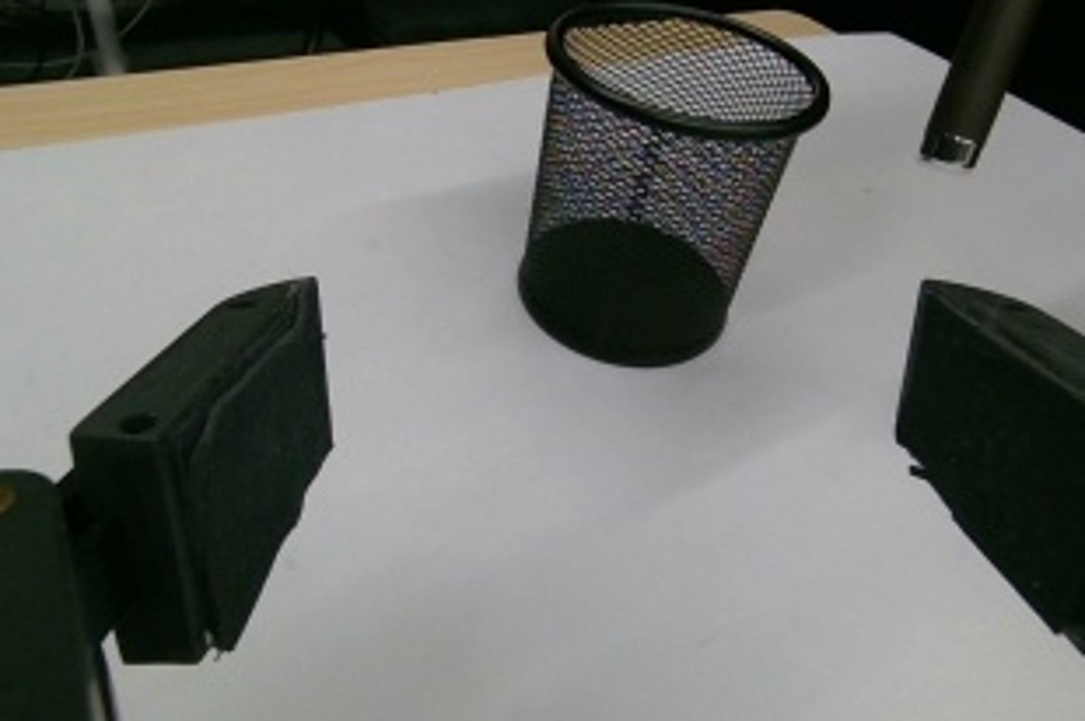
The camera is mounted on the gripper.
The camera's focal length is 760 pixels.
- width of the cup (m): 0.07
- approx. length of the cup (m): 0.12
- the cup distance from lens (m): 0.22
